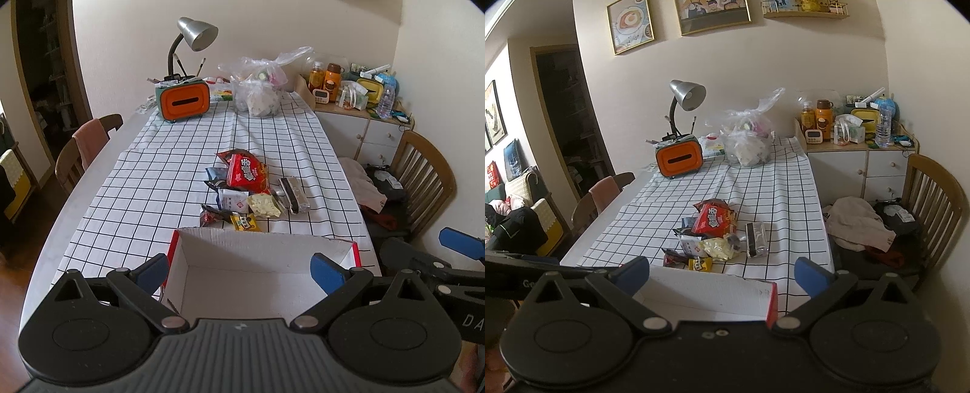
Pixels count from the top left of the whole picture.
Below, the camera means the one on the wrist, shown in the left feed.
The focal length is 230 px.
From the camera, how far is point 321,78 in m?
0.882

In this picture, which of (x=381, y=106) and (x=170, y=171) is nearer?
(x=170, y=171)

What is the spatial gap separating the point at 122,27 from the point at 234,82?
749 millimetres

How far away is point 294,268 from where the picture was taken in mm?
377

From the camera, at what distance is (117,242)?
0.424 meters

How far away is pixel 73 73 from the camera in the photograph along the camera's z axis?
69.50 inches

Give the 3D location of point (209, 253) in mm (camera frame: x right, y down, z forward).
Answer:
(-49, 84, 363)

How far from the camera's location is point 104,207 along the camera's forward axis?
0.492 meters

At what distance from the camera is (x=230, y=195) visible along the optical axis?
1.479 feet

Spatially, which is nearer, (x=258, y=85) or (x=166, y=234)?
(x=166, y=234)

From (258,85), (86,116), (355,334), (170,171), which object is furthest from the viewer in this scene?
(86,116)

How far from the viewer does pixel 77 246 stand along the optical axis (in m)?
0.408

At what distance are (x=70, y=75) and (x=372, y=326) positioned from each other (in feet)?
10.053

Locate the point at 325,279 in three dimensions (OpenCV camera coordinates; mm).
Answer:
(46, 42, 113)

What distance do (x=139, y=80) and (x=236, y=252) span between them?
114.0 centimetres

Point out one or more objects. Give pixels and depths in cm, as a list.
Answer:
- white box [260,284]: 37.1 cm
- snacks [246,185]: 51.1 cm
- checked bench [152,181]: 55.8 cm

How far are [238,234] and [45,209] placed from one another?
82.39 inches

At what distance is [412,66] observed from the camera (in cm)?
76.7
